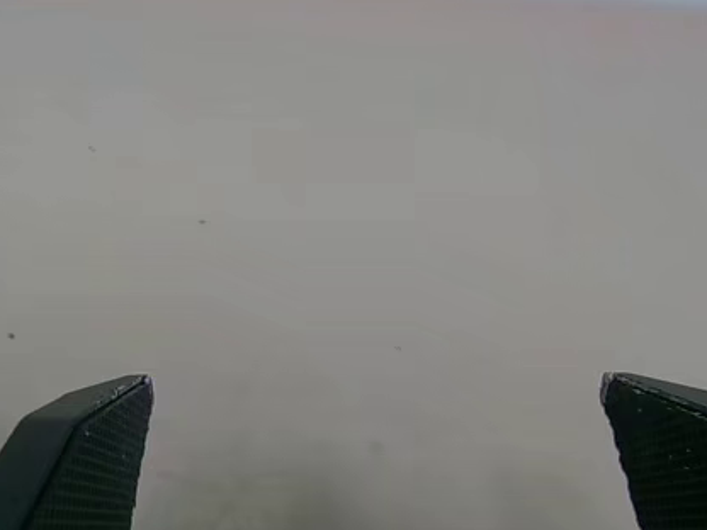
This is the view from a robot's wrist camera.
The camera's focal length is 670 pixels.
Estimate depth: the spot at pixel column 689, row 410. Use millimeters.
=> That's 84 mm.
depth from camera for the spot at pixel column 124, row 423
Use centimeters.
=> 8.8 cm.
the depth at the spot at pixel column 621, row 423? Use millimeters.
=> The depth is 100 mm.
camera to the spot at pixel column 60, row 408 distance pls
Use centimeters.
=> The spot at pixel column 60, row 408 sits about 7.8 cm away.
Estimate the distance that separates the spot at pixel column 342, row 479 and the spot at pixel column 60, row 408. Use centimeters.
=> 8.9 cm
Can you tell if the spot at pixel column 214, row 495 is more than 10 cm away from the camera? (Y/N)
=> Y
